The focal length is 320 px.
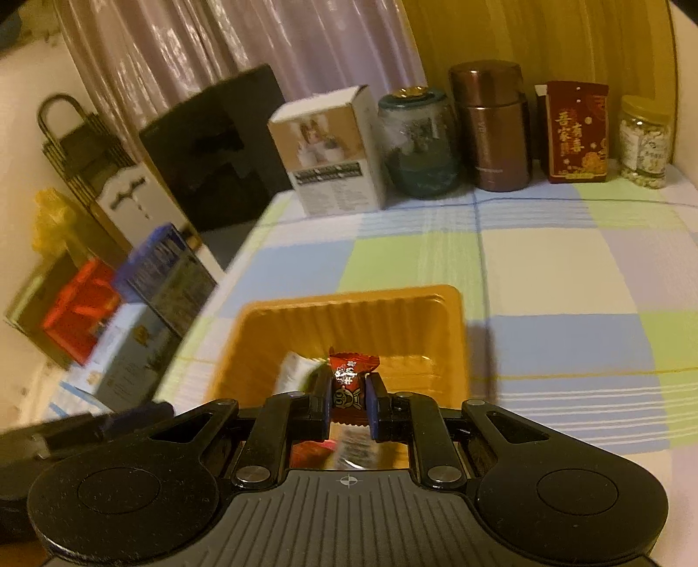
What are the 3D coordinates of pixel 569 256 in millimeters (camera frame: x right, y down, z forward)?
(261, -54, 315)

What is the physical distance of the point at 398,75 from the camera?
1.06 m

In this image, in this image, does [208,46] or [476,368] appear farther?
[208,46]

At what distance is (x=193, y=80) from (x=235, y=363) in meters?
1.56

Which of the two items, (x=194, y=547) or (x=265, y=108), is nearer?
(x=194, y=547)

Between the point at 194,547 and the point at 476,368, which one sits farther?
the point at 476,368

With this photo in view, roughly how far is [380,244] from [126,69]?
1846mm

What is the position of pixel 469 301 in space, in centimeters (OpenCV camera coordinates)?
(13.0, -0.1, 32.6)

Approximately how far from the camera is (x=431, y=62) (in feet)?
1.31

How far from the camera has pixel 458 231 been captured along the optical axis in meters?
0.41

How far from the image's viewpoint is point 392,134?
0.43 metres

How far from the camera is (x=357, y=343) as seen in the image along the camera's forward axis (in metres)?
0.31

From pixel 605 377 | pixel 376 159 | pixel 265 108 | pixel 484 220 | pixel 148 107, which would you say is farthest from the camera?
pixel 148 107

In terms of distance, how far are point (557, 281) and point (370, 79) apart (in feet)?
3.94

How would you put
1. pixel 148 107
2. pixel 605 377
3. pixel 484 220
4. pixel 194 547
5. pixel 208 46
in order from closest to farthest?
pixel 194 547, pixel 605 377, pixel 484 220, pixel 208 46, pixel 148 107

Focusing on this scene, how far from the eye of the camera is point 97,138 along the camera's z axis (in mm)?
1413

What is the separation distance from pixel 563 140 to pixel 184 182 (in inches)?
33.83

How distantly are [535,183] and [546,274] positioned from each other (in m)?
0.21

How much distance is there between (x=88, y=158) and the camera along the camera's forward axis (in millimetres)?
1370

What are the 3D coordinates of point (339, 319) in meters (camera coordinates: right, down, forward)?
(-0.006, 0.015, 0.298)

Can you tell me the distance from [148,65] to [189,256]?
124.4 cm

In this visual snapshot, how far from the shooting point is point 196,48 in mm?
1034

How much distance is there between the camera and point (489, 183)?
438 mm
